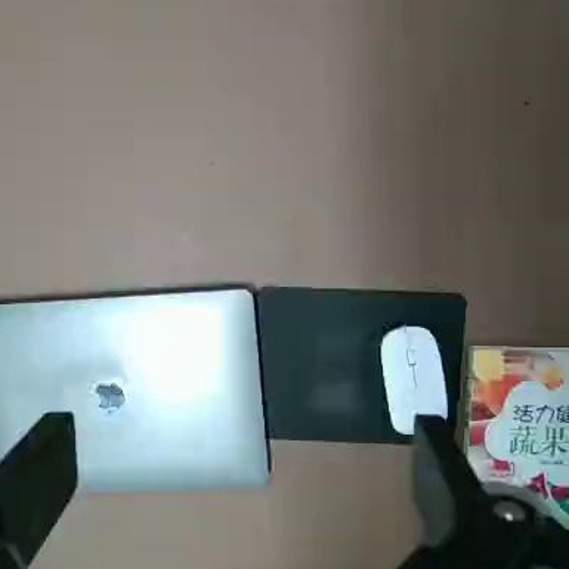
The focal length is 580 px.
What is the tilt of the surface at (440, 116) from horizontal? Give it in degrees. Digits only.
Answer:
0
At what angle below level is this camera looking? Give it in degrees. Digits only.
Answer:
76
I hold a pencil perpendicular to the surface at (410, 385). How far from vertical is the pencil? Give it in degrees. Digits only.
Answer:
2
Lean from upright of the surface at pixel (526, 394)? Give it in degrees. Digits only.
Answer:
86
